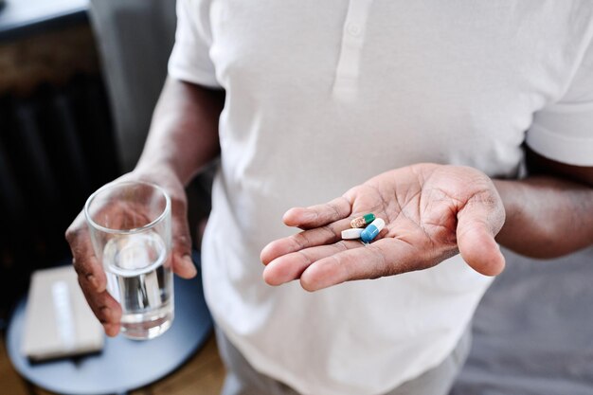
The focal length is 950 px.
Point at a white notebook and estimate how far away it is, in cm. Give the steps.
Pixel: (59, 317)
Opposite edges: (49, 269), (66, 355)
Size in pixels = √((66 - 49)² + (355 - 269)²) = 88 px
Physical size ≈ 11.1 cm
Distance = focal length · physical size / size in pixels = 950 · 11.1 / 88 = 119.8 cm
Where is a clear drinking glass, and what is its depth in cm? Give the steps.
Pixel: (135, 252)
Opposite edges: (120, 182), (151, 337)
Size in pixels = √((151 - 120)² + (337 - 182)²) = 158 px
Physical size ≈ 13.0 cm
Distance = focal length · physical size / size in pixels = 950 · 13.0 / 158 = 78.2 cm
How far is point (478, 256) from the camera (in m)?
0.64
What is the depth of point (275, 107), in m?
0.77
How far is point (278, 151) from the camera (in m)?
0.79
